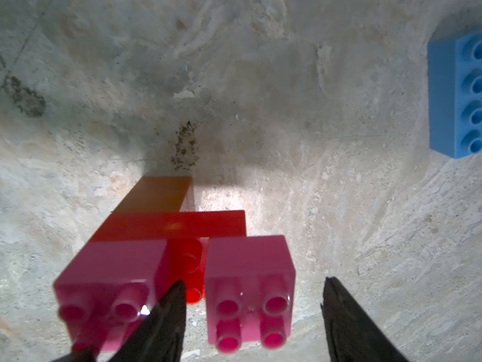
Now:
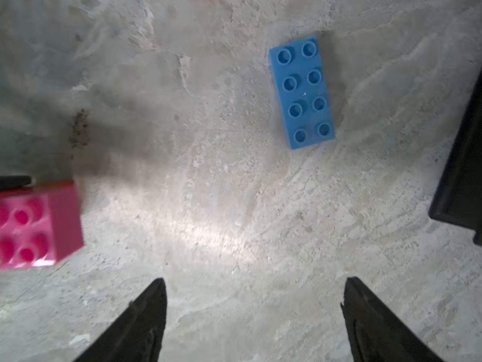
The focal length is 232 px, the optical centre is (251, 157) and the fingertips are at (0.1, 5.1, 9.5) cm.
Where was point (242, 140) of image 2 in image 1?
[381, 146]
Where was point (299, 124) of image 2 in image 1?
[477, 133]
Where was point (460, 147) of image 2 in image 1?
out of view
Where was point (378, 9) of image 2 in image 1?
out of view
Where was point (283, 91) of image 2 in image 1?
[469, 93]
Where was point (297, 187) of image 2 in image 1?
[432, 190]
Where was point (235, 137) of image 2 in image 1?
[373, 143]
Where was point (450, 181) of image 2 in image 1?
out of view
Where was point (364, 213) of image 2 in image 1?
out of view
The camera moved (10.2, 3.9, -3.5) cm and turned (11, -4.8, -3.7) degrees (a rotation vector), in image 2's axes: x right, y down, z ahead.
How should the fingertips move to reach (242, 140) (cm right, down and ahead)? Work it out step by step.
Same point in image 1: (381, 146)
Lens distortion: small
Without the rotation = (381, 146) rotated by (-11, 4.8, 3.7) degrees = (409, 201)
Disparity in x = 409 − 242 = 167 px
Pixels from centre = 409 − 251 = 158 px
Depth = (focal length × move right − pixels from centre × move ahead) ÷ disparity = (232 × 10.2 − 158 × (-3.5)) ÷ 167 = (2366.4 − (-553)) ÷ 167 = 2919.4 ÷ 167 = 17.5 cm
Right of the camera = (x − centre x) × depth ÷ focal length = (242 − 251) × 17.5 ÷ 232 = -0.7 cm
Down from the camera = (y − centre y) × depth ÷ focal length = (140 − 157) × 17.5 ÷ 232 = -1.3 cm
Offset = (right, down, depth) − fingertips = (-0.7, -1.3, 17.5) − (0.1, 5.1, 9.5) = (-0.8, -6.4, 8.0) cm
Would closing now pinch that exact spot? no
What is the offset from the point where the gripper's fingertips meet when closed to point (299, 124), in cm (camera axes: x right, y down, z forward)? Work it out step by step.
Same point in image 1: (477, 133)
Lens distortion: small
Without the rotation = (477, 133) rotated by (-11, 4.8, 3.7) degrees = (519, 194)
Disparity in x = 519 − 299 = 220 px
Pixels from centre = 519 − 251 = 268 px
Depth = (focal length × move right − pixels from centre × move ahead) ÷ disparity = (232 × 10.2 − 268 × (-3.5)) ÷ 220 = (2366.4 − (-938)) ÷ 220 = 3304.4 ÷ 220 = 15.0 cm
Right of the camera = (x − centre x) × depth ÷ focal length = (299 − 251) × 15.0 ÷ 232 = 3.1 cm
Down from the camera = (y − centre y) × depth ÷ focal length = (124 − 157) × 15.0 ÷ 232 = -2.1 cm
Offset = (right, down, depth) − fingertips = (3.1, -2.1, 15.0) − (0.1, 5.1, 9.5) = (3.0, -7.2, 5.5) cm
Would closing now pinch that exact spot? no
